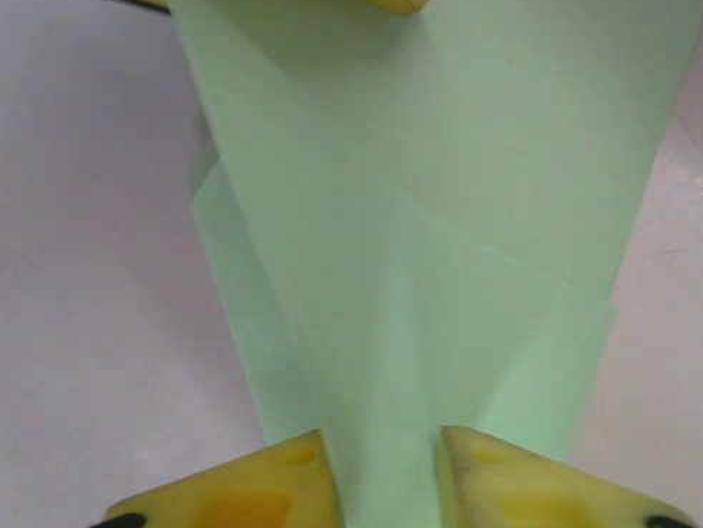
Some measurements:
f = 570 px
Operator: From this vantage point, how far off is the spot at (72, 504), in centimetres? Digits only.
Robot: 12.5
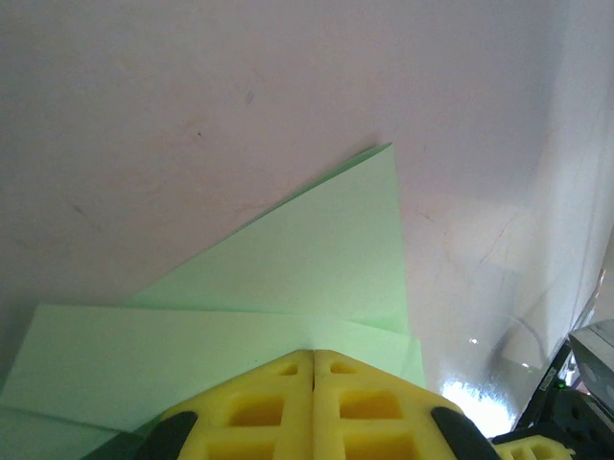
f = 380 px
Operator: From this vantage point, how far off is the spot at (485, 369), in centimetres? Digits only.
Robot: 22.4
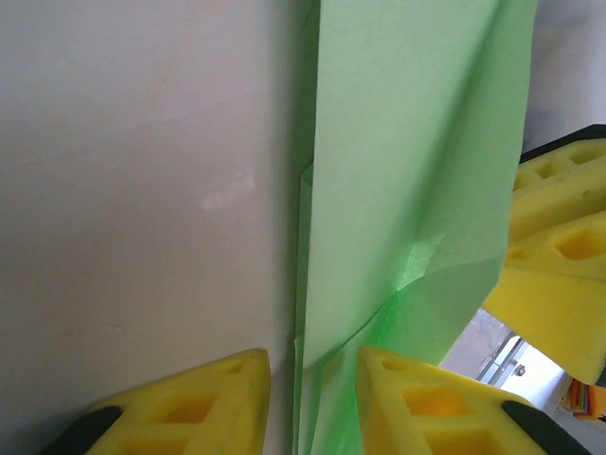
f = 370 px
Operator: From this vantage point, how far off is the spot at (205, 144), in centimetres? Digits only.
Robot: 6.4
